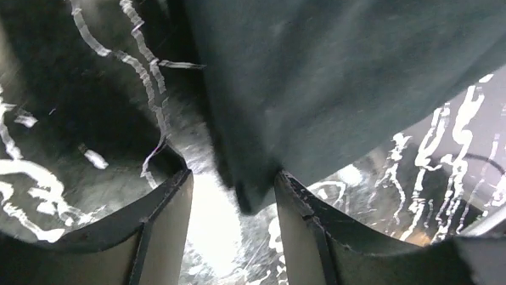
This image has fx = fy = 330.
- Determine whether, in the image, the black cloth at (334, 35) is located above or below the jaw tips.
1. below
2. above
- 2.
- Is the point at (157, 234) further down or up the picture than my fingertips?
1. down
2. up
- 1.
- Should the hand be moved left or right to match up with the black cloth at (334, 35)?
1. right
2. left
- 1.
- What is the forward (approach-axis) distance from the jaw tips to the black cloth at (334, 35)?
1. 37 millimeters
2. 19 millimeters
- 1.
